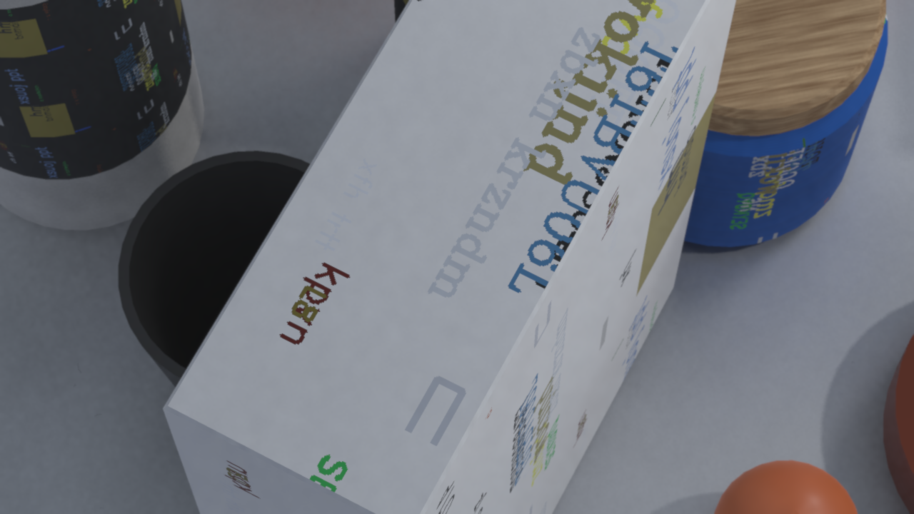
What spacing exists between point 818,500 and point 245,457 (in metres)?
0.24

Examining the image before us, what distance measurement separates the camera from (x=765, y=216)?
2.492ft

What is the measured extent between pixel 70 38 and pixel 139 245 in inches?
2.41

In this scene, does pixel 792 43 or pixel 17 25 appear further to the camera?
pixel 792 43

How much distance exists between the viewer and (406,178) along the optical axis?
0.54 meters

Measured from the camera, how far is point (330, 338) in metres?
0.53

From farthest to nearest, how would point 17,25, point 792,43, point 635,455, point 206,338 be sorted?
1. point 635,455
2. point 792,43
3. point 17,25
4. point 206,338

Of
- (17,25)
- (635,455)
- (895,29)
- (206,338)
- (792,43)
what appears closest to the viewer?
(206,338)

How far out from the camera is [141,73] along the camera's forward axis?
0.71 metres

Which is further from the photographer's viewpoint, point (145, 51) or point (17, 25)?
point (145, 51)

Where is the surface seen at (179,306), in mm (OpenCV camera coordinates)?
(-80, 14, 738)

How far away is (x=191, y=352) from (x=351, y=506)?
0.25 meters

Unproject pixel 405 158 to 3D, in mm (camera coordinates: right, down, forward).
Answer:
(-11, -21, 545)

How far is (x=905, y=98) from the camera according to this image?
80.4 cm

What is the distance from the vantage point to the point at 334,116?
2.631 feet

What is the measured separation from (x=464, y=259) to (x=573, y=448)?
0.655ft

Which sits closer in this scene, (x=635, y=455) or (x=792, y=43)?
(x=792, y=43)

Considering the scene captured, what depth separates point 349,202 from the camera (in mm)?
542

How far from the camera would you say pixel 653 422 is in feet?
2.51

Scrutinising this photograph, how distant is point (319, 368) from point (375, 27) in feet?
0.99

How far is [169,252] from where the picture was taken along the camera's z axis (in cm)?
71.6

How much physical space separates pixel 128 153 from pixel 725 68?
0.584ft

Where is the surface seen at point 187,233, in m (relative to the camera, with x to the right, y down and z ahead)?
(-0.076, -0.007, 0.718)
